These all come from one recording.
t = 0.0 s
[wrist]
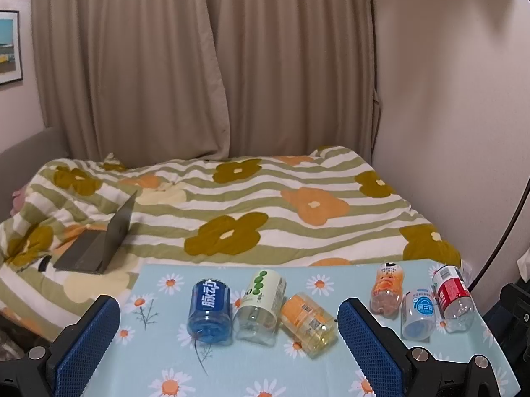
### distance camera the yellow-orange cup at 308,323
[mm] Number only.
335

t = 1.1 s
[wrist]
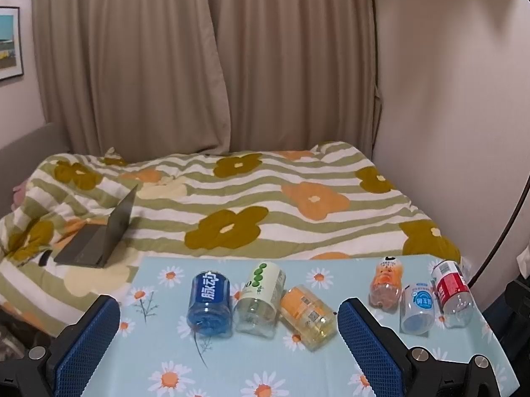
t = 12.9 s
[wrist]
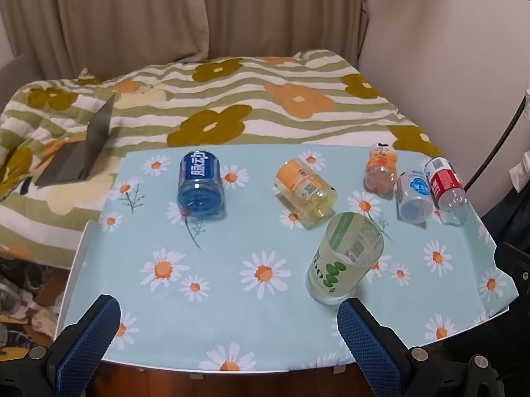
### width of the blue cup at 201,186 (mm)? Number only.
63

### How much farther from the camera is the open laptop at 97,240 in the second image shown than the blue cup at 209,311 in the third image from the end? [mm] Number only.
552

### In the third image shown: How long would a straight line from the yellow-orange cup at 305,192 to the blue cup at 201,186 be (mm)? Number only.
142

